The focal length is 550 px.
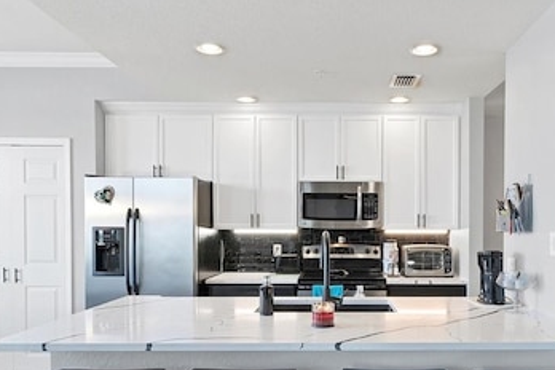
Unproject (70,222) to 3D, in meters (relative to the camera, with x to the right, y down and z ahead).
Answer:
(-1.71, 0.33, 4.88)

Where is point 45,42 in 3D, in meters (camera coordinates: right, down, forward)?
(-1.76, -1.08, 4.65)

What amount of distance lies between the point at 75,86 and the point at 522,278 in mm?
3928

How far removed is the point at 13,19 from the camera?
13.8 ft

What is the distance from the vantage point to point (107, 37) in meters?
3.28

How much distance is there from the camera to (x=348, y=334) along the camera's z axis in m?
2.22

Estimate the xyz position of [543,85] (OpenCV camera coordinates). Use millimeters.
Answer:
(1310, -494, 2631)

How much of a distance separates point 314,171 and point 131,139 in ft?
5.25

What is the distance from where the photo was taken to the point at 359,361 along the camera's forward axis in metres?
2.34

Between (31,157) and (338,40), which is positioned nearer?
(338,40)

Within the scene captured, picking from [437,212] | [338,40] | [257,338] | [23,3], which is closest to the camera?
[257,338]

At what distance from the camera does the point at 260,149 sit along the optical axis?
4.91 m

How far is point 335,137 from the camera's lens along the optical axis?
4.84 meters

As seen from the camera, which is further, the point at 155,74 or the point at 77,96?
the point at 77,96

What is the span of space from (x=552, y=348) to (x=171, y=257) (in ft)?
9.89

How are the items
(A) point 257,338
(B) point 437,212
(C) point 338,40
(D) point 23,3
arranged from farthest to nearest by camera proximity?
(B) point 437,212
(D) point 23,3
(C) point 338,40
(A) point 257,338

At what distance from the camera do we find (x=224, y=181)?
4927 millimetres

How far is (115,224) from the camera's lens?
446 cm

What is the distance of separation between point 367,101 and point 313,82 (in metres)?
0.78

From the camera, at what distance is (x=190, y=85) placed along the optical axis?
4288mm

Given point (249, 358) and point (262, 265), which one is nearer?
point (249, 358)

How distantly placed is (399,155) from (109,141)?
2509 mm

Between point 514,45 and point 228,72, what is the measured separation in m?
1.86
